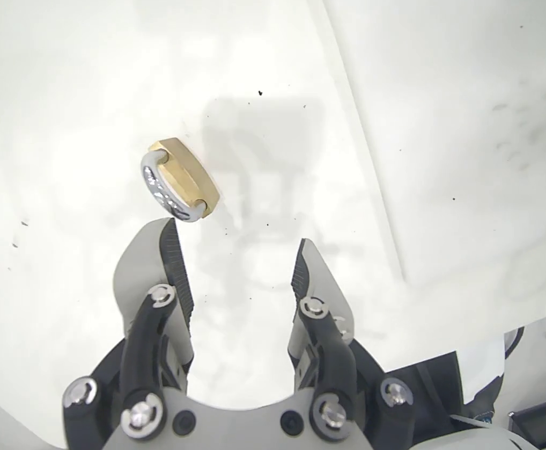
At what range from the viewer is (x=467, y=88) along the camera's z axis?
0.150 meters

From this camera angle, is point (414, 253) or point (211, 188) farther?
point (414, 253)

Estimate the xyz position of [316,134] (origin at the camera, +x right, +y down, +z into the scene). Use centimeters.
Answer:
(2.5, -5.3, 15.8)

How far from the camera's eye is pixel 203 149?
15.7 centimetres

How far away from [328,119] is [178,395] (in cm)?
15.2

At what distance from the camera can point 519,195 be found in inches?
6.86

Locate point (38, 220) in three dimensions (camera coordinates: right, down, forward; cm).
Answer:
(-17.1, -0.5, 16.5)

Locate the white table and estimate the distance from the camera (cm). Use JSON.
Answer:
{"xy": [43, 97], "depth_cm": 13.9}

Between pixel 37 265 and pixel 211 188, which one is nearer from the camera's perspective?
pixel 211 188

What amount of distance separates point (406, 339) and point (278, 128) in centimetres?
20.1

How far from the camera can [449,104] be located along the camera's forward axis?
0.502ft

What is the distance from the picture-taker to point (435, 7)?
13.6 centimetres

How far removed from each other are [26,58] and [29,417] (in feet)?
1.275

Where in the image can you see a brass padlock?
(180, 186)

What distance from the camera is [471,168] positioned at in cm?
16.6

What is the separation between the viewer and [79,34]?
0.131 metres

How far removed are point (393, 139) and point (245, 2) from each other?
108 mm

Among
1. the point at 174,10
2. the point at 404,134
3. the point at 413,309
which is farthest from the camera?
the point at 413,309

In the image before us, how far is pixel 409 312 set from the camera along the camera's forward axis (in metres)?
0.210
